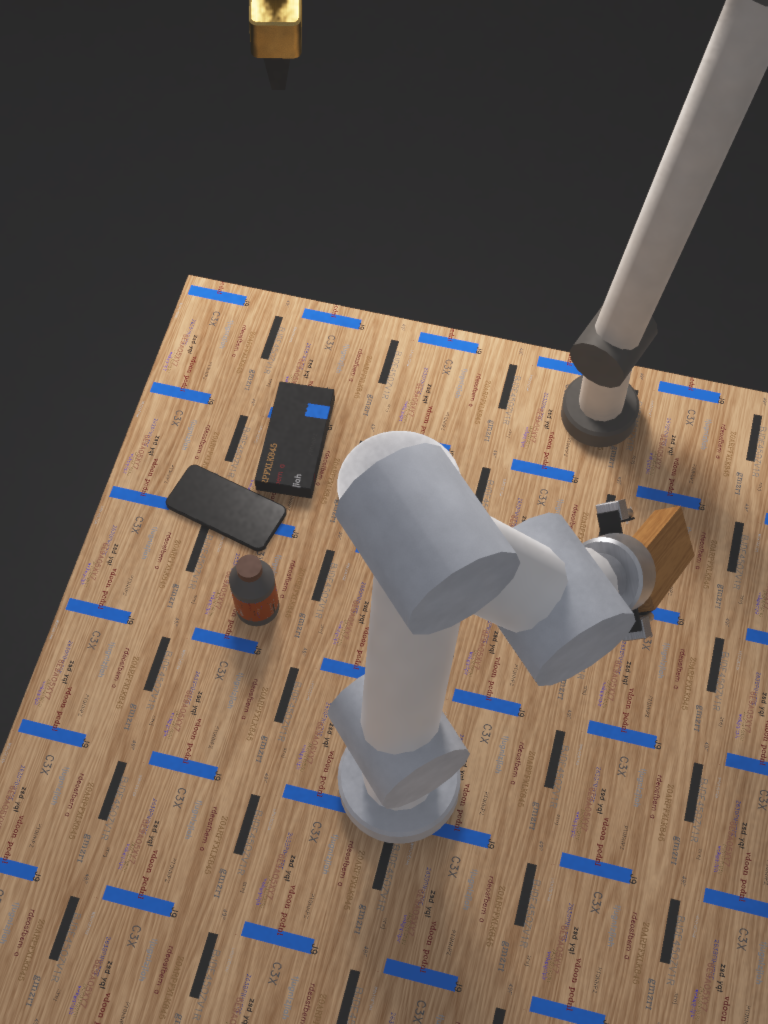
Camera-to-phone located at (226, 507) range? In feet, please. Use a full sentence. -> The phone located at (226, 507) sits 6.4 feet from the camera.
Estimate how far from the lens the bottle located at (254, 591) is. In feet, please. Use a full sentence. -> The bottle located at (254, 591) sits 5.9 feet from the camera.
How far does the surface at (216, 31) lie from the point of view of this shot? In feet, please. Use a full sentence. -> The range from the camera to the surface at (216, 31) is 10.9 feet.
